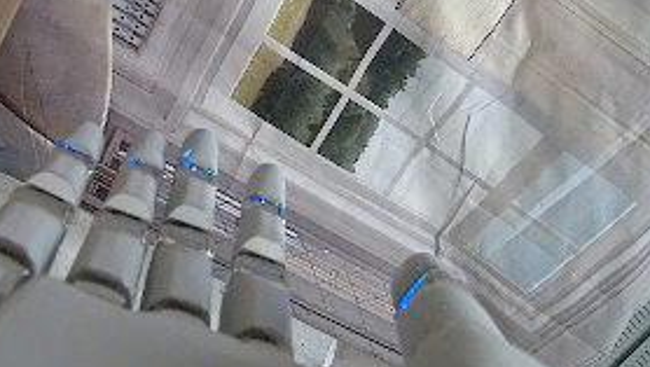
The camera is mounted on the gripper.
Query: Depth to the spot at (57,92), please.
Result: 55.3 centimeters
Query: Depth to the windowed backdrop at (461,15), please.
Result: 65.2 centimeters
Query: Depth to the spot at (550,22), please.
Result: 66.3 centimeters
